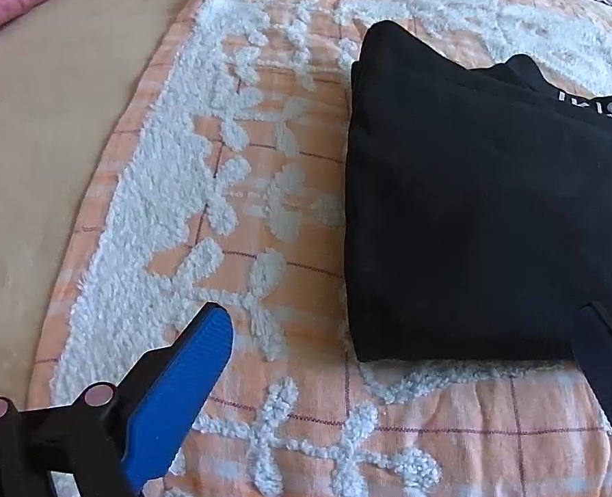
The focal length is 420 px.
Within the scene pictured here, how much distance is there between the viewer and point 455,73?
0.871ft

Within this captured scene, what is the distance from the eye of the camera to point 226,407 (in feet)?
0.551

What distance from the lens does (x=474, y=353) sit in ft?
0.560

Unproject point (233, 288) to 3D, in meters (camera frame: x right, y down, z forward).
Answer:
(-0.035, 0.019, 0.201)

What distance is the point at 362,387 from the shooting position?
0.177 metres

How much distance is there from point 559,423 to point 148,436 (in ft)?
0.588

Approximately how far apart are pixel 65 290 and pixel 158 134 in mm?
115

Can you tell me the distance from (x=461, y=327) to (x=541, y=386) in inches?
2.25

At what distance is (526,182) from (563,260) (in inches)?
2.16

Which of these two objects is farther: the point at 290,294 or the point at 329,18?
the point at 329,18

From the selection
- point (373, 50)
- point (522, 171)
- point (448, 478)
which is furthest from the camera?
point (373, 50)

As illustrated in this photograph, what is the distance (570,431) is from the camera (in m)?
0.160

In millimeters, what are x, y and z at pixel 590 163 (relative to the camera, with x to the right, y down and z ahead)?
(192, -55, 235)

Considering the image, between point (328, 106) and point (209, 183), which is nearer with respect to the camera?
point (209, 183)

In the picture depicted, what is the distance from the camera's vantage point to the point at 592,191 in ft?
0.715

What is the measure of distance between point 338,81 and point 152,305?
20.1 cm

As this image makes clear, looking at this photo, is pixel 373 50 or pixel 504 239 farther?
pixel 373 50

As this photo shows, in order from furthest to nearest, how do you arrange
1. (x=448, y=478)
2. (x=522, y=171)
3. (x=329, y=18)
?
(x=329, y=18), (x=522, y=171), (x=448, y=478)

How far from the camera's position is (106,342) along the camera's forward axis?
0.181 m

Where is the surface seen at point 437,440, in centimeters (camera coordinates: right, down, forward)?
(5.2, 8.5, 16.3)

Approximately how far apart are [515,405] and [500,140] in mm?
159

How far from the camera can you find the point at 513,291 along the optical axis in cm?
17.8

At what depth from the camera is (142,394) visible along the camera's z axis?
7.9 cm
